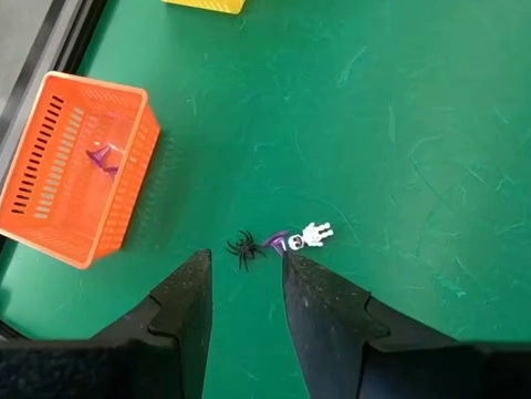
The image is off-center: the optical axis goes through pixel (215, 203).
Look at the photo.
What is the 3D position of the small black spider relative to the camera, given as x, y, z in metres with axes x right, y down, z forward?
0.026, 0.039, 0.302
